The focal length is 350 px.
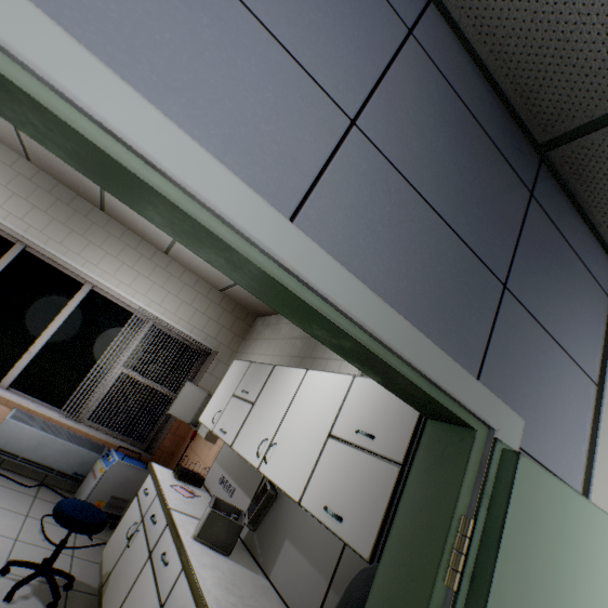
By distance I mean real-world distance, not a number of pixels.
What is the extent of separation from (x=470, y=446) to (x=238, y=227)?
966 millimetres

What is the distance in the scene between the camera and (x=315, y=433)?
219cm

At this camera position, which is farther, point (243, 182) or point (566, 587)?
point (566, 587)

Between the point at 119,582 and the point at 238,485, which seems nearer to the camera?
the point at 119,582

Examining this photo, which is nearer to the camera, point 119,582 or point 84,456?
point 119,582

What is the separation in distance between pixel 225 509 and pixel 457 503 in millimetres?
2340

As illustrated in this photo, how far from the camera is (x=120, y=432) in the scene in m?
5.09

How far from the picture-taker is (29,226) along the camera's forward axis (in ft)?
15.4

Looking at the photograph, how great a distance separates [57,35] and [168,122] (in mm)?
212

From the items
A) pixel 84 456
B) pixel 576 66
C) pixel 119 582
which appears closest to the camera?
pixel 576 66

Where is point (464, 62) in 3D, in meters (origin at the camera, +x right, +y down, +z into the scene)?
(0.62, -0.93, 1.28)

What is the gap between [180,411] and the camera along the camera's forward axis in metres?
5.13

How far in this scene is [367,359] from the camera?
1000 mm

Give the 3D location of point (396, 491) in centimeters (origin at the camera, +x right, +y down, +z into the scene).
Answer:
(41, 82, 152)

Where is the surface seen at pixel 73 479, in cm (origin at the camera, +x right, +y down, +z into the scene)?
(-291, 222, 457)

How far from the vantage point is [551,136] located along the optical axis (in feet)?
4.56

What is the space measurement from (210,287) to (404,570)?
5.18 metres

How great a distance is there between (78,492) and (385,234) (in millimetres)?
5063

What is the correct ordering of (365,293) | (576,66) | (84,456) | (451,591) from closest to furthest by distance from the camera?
(365,293) < (451,591) < (576,66) < (84,456)

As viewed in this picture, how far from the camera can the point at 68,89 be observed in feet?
2.02

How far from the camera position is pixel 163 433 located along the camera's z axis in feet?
17.1

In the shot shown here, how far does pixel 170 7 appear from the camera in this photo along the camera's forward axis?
29.4 inches

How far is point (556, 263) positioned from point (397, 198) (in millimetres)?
952
